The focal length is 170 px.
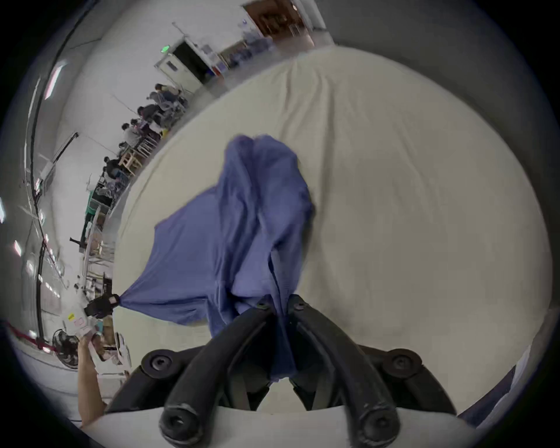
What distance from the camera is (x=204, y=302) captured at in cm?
21.3

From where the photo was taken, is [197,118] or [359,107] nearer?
[359,107]

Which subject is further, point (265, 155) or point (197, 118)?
point (197, 118)

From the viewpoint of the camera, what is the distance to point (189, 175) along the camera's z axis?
0.51 m

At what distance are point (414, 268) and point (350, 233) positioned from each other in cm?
10.6

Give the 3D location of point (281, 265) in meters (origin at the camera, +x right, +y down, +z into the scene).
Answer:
(0.003, 0.061, 0.237)

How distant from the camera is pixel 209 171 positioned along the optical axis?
0.45 m

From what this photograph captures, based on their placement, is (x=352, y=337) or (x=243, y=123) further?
(x=243, y=123)

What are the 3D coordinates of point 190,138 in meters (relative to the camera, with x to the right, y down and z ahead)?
(-0.443, -0.427, 0.676)

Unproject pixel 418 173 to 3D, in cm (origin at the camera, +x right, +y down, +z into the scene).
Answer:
(22.9, -8.4, 20.2)

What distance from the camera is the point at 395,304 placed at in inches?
6.54

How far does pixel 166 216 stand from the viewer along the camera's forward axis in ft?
1.61

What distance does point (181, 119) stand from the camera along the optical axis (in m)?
3.15

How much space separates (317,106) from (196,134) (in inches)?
23.69

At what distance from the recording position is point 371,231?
0.21 meters

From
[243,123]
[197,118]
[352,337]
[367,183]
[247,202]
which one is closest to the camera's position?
[352,337]

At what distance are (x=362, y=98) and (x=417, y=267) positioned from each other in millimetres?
400

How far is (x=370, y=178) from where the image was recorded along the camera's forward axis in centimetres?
23.9

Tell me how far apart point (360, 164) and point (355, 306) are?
227 mm

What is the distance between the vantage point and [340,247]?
0.23 meters

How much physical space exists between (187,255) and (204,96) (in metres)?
4.73

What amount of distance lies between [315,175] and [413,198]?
0.17m

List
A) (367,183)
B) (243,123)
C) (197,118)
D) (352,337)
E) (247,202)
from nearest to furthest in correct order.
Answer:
(352,337)
(367,183)
(247,202)
(243,123)
(197,118)
